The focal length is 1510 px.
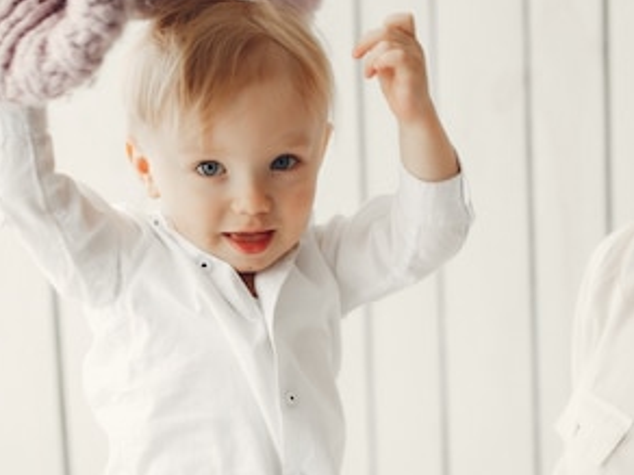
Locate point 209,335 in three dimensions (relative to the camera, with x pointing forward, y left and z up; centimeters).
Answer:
(146, 10, -9)

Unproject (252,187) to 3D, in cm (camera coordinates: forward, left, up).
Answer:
(140, 6, 5)

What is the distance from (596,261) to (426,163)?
42cm

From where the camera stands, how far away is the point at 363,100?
2481mm

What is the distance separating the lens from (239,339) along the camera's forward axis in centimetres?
145

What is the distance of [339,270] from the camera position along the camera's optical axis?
1546 mm

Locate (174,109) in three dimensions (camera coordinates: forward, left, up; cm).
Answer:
(138, 13, 12)

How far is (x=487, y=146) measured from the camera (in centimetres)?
248

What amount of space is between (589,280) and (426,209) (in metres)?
0.39

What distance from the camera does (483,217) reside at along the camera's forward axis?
251 centimetres

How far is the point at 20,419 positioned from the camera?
2636 mm

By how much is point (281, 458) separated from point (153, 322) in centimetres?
18

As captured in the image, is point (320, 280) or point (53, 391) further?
point (53, 391)

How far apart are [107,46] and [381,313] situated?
138 cm

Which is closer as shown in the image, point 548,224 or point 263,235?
point 263,235

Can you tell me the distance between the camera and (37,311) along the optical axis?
102 inches

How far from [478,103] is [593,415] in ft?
2.94

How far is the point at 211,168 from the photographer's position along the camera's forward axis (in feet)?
4.63

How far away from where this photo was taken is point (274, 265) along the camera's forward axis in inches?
58.6

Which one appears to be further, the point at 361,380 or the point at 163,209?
the point at 361,380

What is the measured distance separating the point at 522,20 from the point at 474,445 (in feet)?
2.37
